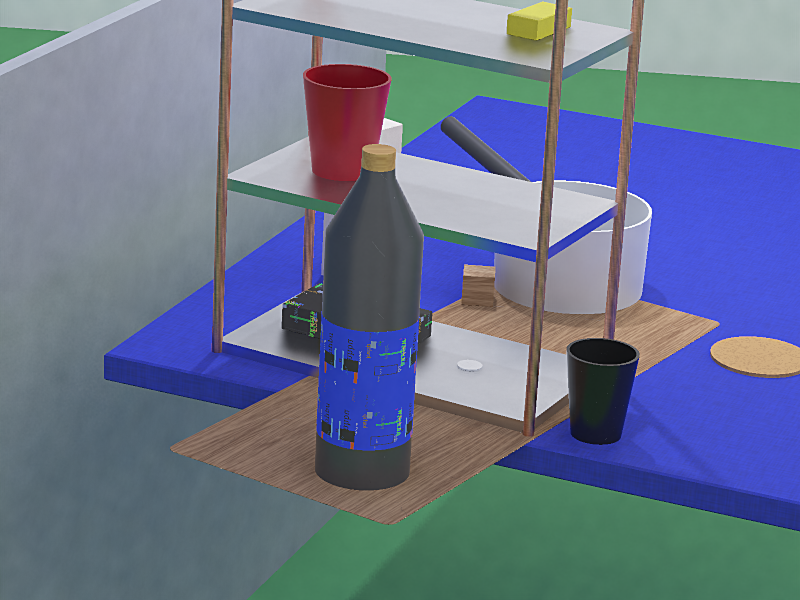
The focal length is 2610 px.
1. Of the bottle and the cube at 478,285, which has the smaller depth? Tell me briefly.
The nearer one is the bottle.
2. Can the hand, opened 3 centimetres, get around the bottle? Write 1 for yes and 0 for no.
0
3. How long is the cup at 599,388 in actual size? A rough figure will do. Tell me briefly.
Around 10 centimetres, longest side.
4. How wide should I open the fingers to get around the cube at 478,285? A rough figure will do. Tell me briefly.
Approximately 3 centimetres.
5. How much is the width of the cup at 599,388? A rough figure will do. Tell me briefly.
Close to 6 centimetres.
6. Before I go further, how long is the bottle? A rough figure will do. Tell me briefly.
It's 32 centimetres long.
